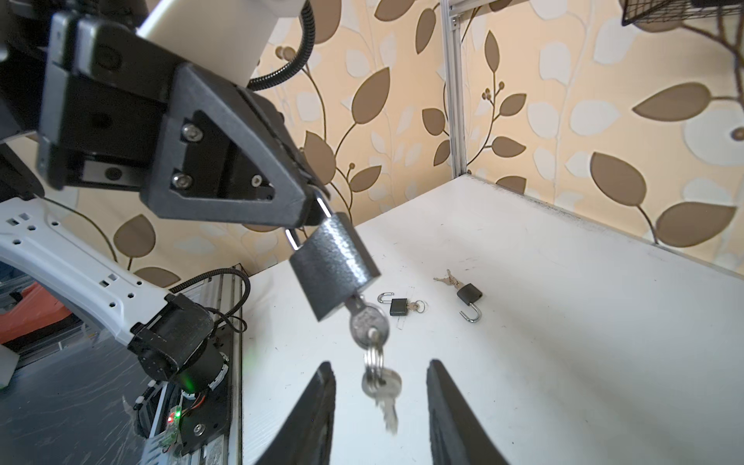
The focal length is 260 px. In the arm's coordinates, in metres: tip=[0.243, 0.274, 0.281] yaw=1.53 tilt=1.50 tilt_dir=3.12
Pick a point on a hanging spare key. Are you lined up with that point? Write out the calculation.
Hanging spare key: pixel (384, 384)
Spot straight below the gripper: (378, 374)
Offset right in the picture ≈ 0.003 m
Offset up in the picture ≈ -0.004 m
Picture right, in the arm's axes = (cos(yaw), sin(yaw)) = (cos(1.53), sin(1.53)) = (0.041, 0.999)
Picture up, in the arm's axes = (-sin(yaw), cos(yaw)) = (-0.999, 0.041)
Move = offset right · picture right + offset up · picture up = 0.003 · (0.041, 0.999) + (-0.004) · (-0.999, 0.041) = (0.004, 0.003) m
Goal = tip + move = (0.243, 0.274) + (0.004, 0.003) = (0.247, 0.277) m
Distance to move = √(0.004² + 0.003²) = 0.005 m
Lined up (within 0.02 m)? 0.005 < 0.02, so yes
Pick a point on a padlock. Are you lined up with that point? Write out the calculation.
Padlock: pixel (334, 266)
Spot straight below the gripper: (378, 374)
Offset right in the picture ≈ -0.010 m
Offset up in the picture ≈ 0.023 m
Picture right, in the arm's axes = (cos(yaw), sin(yaw)) = (cos(1.53), sin(1.53)) = (0.041, 0.999)
Picture up, in the arm's axes = (-sin(yaw), cos(yaw)) = (-0.999, 0.041)
Move = offset right · picture right + offset up · picture up = -0.010 · (0.041, 0.999) + 0.023 · (-0.999, 0.041) = (-0.023, -0.009) m
Goal = tip + move = (0.243, 0.274) + (-0.023, -0.009) = (0.220, 0.265) m
Distance to move = √((-0.023)² + (-0.009)²) = 0.025 m
Lined up (within 0.02 m)? 0.025 ≥ 0.02, so no
